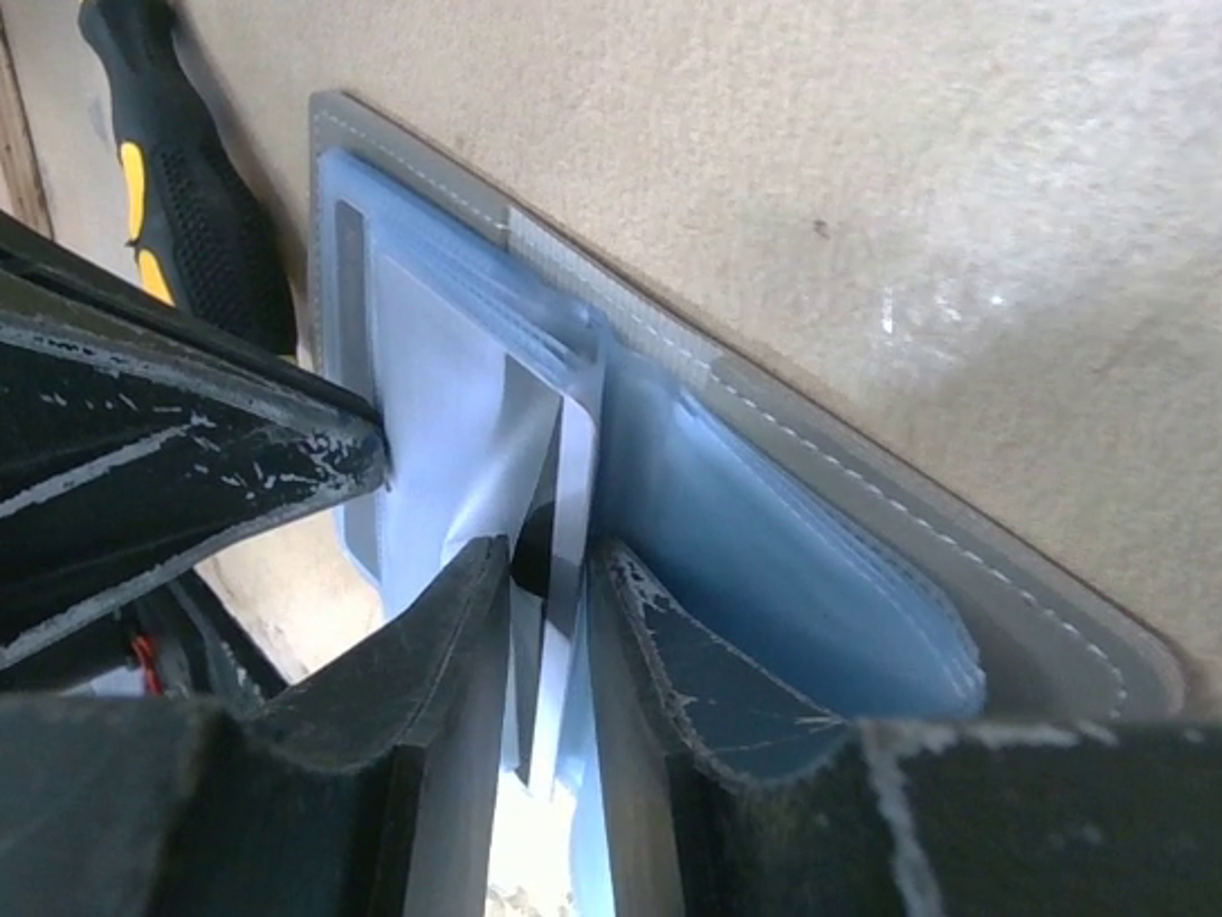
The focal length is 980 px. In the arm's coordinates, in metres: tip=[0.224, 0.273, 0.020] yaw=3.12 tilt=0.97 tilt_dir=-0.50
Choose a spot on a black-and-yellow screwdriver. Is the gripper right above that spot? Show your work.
Black-and-yellow screwdriver: pixel (198, 219)
Going straight down, the gripper lands at: (556, 558)
Offset right in the image ≈ -0.106 m
Offset up in the image ≈ 0.034 m
Image right, in the arm's axes = (cos(yaw), sin(yaw)) = (cos(3.12), sin(3.12)) = (-1.000, 0.022)
Image up, in the arm's axes = (-sin(yaw), cos(yaw)) = (-0.022, -1.000)
Move = offset right × image right + offset up × image up = -0.106 × (-1.000, 0.022) + 0.034 × (-0.022, -1.000) = (0.105, -0.036) m
Target = tip + move = (0.224, 0.273) + (0.105, -0.036) = (0.329, 0.237) m
Distance to move = √(0.105² + (-0.036)²) = 0.111 m
Lined up (within 0.02 m)? 0.111 ≥ 0.02, so no
